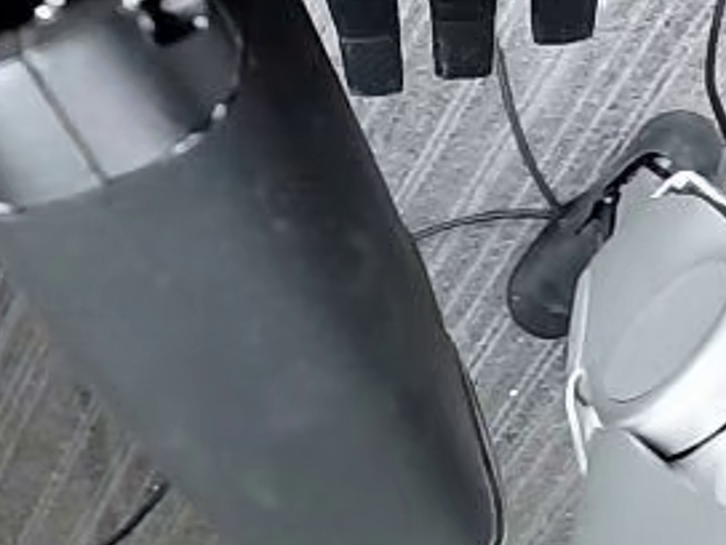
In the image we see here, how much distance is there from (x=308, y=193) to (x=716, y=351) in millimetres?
237

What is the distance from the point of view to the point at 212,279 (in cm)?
7.0

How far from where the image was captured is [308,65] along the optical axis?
7.3 cm

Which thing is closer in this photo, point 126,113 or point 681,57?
point 126,113

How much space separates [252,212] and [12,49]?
0.02m

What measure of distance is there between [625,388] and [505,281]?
0.34 m

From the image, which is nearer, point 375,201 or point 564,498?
point 375,201

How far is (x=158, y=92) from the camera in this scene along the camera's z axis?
2.36 inches

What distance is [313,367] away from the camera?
0.08 m

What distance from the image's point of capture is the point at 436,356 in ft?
0.30

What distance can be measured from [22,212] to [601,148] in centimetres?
58.5

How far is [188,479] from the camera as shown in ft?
0.28

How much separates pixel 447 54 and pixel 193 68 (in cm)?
11.4

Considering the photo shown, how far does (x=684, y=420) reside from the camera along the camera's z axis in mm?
275

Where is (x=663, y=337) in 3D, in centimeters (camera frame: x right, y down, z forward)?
(11.5, 2.4, 30.7)

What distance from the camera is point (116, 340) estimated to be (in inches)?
2.87

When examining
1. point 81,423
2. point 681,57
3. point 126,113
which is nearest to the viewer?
point 126,113

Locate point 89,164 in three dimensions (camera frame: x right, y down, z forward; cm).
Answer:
(-2.1, -0.8, 6.1)

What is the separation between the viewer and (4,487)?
862 millimetres

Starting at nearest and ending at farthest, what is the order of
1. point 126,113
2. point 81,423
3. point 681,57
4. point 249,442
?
point 126,113
point 249,442
point 681,57
point 81,423

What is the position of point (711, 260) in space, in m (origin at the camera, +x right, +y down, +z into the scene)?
(0.142, -0.006, 0.326)

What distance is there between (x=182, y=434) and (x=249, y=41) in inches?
1.55

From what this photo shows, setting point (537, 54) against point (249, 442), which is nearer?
point (249, 442)
